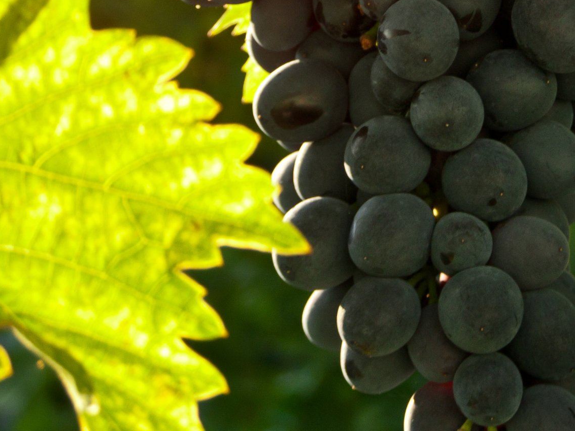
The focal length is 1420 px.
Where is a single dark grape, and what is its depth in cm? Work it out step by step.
Pixel: (322, 243)
Edge pixels: (308, 291), (328, 197)
Span in the image = √((328 − 308)² + (291 − 197)²) = 96 px
Physical span ≈ 1.8 cm
Distance from the camera = focal length × physical span ÷ span in the image = 1420 × 1.8 ÷ 96 = 26.6 cm
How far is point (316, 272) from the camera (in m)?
0.27
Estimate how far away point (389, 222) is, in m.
0.27
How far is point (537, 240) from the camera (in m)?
0.27
